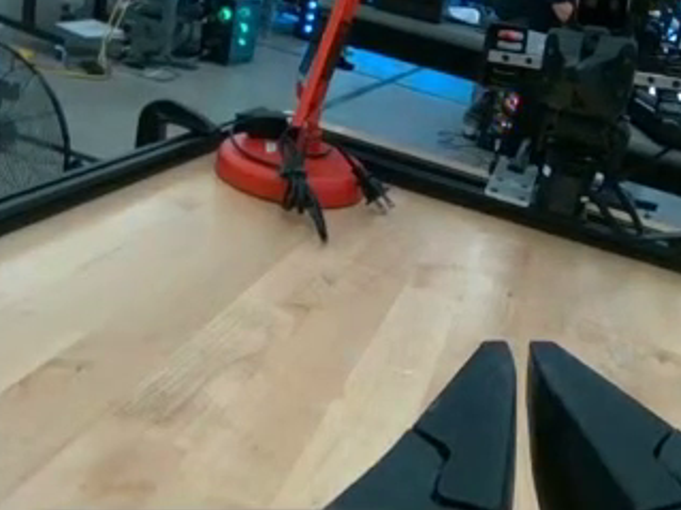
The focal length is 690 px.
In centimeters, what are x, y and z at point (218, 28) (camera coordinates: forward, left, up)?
(499.8, 83.0, 158.7)

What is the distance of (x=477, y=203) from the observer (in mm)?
759

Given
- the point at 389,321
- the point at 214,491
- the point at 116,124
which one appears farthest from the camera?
the point at 116,124

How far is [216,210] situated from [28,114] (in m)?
1.92

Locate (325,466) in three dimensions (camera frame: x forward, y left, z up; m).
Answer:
(0.348, 0.006, -0.104)

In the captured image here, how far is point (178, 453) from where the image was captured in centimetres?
34.1

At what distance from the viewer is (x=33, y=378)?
0.37m

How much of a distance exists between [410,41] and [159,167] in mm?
561

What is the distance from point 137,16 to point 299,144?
175.41 inches

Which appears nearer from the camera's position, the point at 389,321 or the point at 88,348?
the point at 88,348

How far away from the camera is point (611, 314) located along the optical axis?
1.879 ft

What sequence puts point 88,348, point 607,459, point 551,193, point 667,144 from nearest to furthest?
point 607,459
point 88,348
point 551,193
point 667,144

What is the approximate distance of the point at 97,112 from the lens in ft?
12.22

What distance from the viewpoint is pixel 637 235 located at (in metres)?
0.73

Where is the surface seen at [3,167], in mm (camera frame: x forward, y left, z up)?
(2303, 1022, 271)

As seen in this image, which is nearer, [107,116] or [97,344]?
[97,344]

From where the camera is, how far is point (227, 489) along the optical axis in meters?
0.32

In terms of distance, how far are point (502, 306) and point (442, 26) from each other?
683mm

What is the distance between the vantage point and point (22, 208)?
20.51 inches

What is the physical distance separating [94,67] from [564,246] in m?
4.30

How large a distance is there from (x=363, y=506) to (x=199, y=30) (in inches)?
206.96

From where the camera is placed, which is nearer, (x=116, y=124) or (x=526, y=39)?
(x=526, y=39)

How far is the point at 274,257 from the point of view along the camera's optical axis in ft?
1.81
